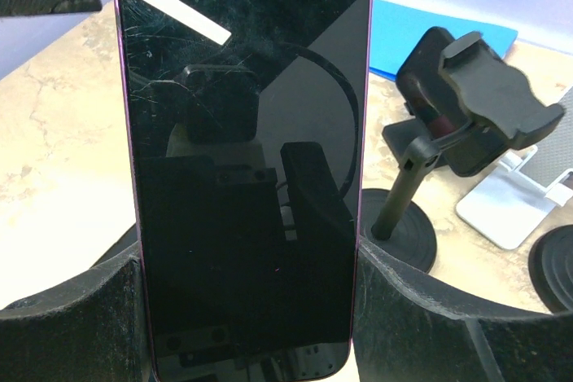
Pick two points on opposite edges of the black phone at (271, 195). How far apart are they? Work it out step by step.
Actual size ~ 7.0 cm
Edges: (135, 195), (359, 195)
Size in pixels = 359 - 135 = 224 px
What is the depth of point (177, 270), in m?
0.112
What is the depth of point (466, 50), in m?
0.221
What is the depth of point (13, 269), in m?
0.372
